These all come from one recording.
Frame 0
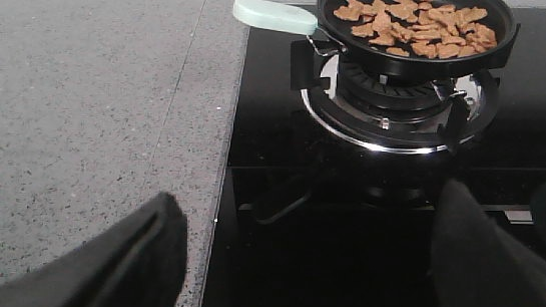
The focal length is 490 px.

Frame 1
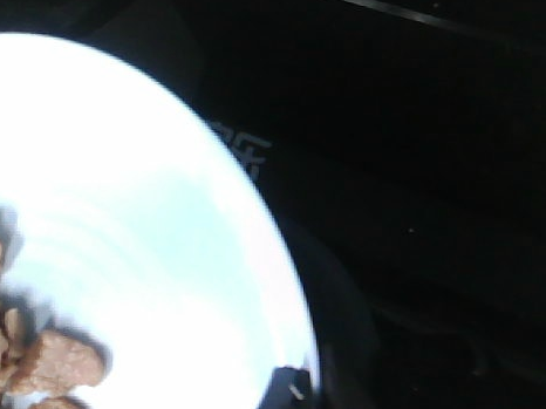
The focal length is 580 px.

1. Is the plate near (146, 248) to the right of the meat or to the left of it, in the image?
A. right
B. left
A
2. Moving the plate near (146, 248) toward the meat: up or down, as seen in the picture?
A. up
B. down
B
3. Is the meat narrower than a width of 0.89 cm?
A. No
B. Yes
A
